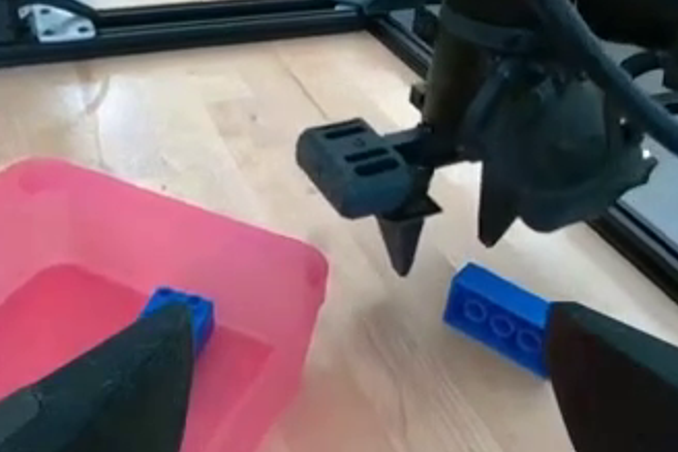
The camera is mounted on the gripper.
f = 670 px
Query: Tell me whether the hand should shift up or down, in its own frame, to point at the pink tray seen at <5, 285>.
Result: Down.
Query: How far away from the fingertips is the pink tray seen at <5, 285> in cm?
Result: 31 centimeters.
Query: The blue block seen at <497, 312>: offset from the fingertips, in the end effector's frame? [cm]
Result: Right 9 centimeters / down 11 centimeters / forward 21 centimeters.
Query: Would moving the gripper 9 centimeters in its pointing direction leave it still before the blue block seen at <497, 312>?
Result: Yes.
